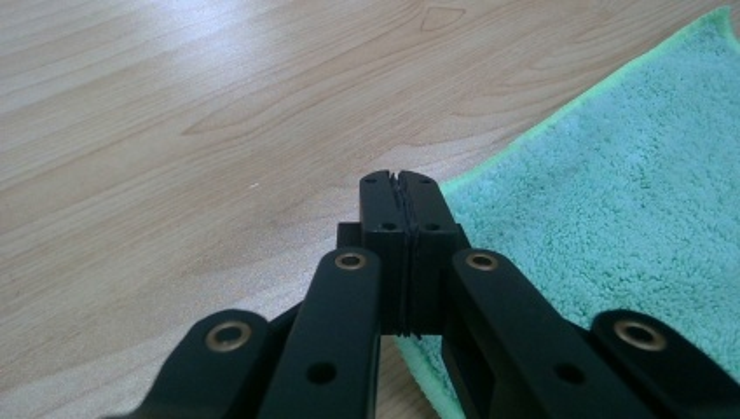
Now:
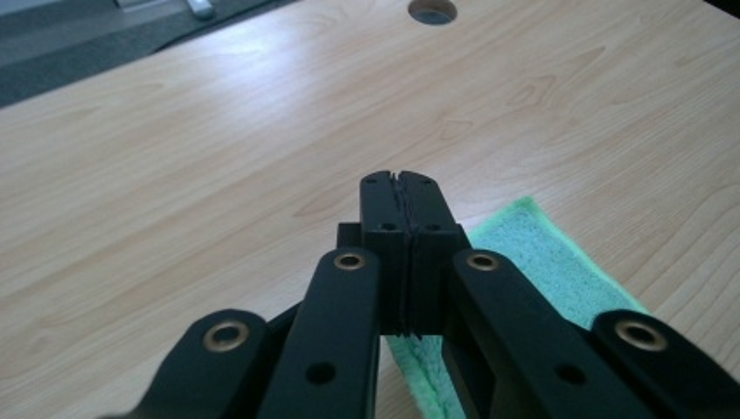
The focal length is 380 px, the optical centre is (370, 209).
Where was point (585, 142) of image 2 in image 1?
[623, 40]
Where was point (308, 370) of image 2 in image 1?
on the gripper
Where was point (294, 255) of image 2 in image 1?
[177, 195]
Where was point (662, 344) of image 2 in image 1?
on the gripper
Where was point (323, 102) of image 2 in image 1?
out of view
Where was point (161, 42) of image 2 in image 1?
out of view
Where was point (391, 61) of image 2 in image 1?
out of view
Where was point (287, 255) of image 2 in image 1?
[165, 195]
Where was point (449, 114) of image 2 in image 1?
out of view
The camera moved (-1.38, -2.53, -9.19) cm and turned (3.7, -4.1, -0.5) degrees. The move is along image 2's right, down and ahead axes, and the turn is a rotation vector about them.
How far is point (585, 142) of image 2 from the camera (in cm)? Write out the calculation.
Same point in image 1: (623, 40)
Lens distortion: small
Corrected for the turn = (623, 40) rotated by (-3.7, 4.1, 0.5) degrees = (658, 63)
Parallax in y = 63 - 142 = -79 px
Pixels from centre = 63 - 209 = -146 px
Depth = (focal length * move down - pixels from centre * move ahead) / parallax = (380 * (-2.53) - (-146) * (-9.19)) / (-79) = (-961.4 - 1341.74) / (-79) = -2303.14 / (-79) = 29.2 cm
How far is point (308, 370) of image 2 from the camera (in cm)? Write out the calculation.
Same point in image 1: it moves with the camera, so can't triangulate
Estimated depth: about 5.2 cm
